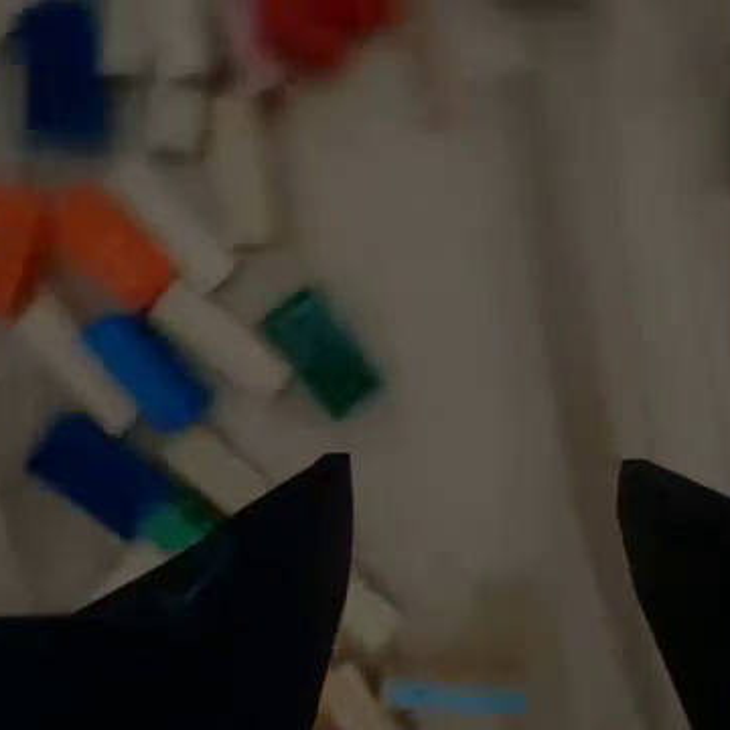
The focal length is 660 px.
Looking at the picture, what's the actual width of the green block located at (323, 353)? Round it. Probably around 3 centimeters.
